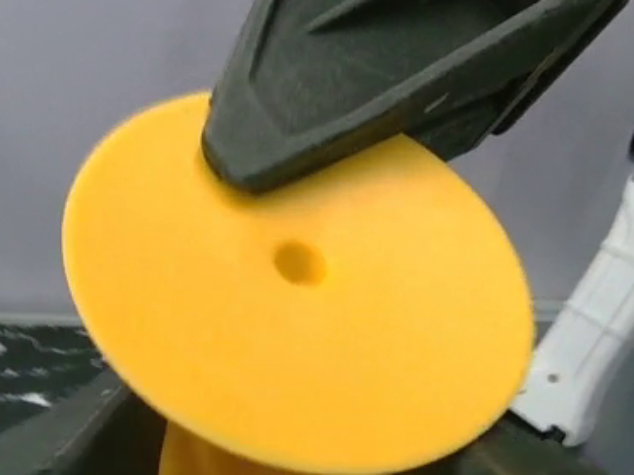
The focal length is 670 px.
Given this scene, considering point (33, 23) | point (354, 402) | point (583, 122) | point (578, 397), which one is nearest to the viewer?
point (354, 402)

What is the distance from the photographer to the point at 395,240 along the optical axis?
11.2cm

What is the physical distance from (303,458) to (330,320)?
2.3 centimetres

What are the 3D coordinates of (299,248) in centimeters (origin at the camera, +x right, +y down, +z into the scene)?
(-0.3, 0.2, 10.7)

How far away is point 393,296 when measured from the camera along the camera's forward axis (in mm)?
104

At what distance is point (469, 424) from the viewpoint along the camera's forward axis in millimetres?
94

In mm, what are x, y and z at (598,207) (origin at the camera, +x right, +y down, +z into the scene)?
(298, -31, 727)

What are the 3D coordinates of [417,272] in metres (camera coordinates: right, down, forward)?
(0.016, 0.006, 0.109)

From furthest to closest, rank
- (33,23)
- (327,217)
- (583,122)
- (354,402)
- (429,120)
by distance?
(583,122), (33,23), (429,120), (327,217), (354,402)

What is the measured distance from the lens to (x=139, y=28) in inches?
23.31

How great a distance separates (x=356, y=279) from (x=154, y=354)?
35mm

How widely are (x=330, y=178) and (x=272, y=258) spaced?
0.074 feet

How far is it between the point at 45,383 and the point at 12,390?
3.4 centimetres

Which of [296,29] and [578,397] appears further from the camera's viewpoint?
[578,397]

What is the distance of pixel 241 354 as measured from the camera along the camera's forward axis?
0.289 feet

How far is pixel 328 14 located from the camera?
4.91 inches

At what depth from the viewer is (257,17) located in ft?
0.39

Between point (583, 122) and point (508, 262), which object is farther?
point (583, 122)

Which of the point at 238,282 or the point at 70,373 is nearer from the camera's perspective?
the point at 238,282

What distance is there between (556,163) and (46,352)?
58.1 cm

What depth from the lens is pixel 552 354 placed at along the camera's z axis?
1.593ft

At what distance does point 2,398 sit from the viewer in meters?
0.67

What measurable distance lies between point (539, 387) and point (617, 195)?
12.42 inches
